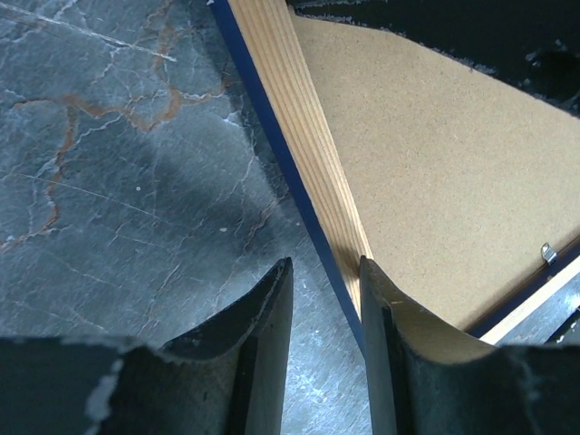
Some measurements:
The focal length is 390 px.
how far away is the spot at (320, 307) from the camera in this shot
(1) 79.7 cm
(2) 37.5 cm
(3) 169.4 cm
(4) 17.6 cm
4
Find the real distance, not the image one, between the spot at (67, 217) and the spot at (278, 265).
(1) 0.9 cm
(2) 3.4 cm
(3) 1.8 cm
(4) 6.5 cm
4
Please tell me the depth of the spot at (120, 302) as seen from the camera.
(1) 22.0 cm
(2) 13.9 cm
2
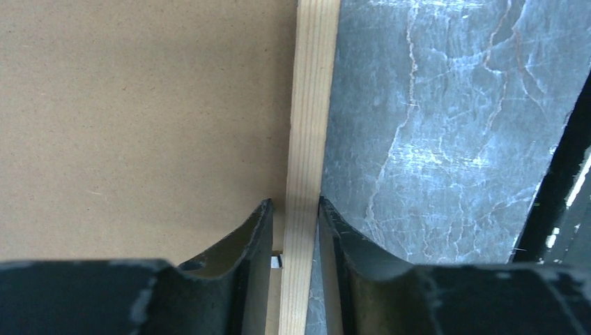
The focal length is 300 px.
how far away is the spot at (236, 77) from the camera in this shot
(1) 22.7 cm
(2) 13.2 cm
2
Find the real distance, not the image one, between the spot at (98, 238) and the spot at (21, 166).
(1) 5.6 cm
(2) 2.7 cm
1
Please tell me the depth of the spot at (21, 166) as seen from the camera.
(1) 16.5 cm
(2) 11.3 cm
1
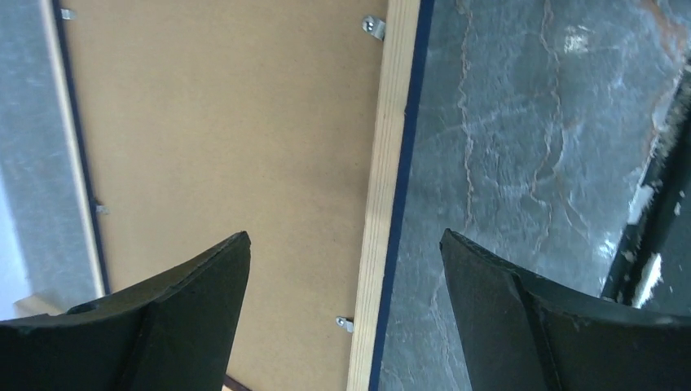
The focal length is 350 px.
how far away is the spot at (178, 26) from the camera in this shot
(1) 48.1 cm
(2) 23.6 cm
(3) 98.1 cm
2
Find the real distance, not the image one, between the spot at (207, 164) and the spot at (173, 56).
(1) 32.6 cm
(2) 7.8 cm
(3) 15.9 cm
2
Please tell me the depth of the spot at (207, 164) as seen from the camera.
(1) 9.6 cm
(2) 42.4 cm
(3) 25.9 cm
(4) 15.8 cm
3
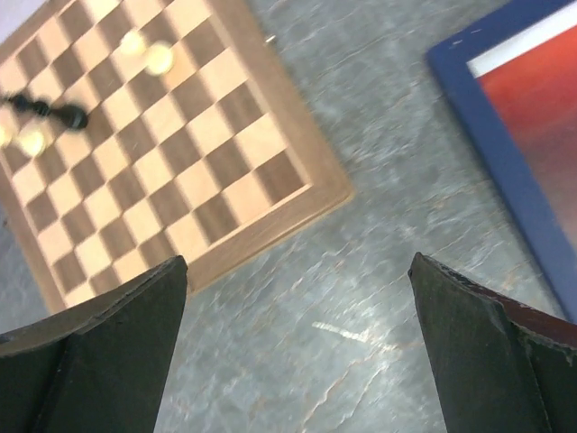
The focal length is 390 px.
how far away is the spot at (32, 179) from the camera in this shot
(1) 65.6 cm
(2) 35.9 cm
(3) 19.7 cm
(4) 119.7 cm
2
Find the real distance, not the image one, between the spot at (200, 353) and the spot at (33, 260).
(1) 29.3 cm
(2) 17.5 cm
2
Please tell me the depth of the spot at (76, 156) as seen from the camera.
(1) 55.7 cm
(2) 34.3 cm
2
